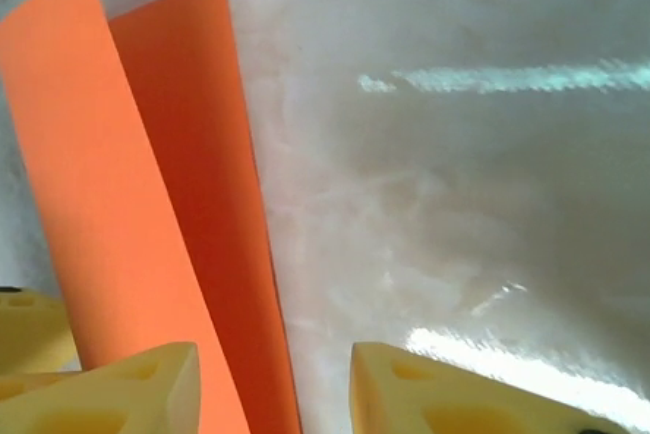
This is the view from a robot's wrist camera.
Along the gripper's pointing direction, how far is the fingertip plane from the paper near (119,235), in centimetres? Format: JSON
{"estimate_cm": 6.7}

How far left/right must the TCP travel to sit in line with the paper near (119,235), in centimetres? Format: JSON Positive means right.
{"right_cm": -4.4}

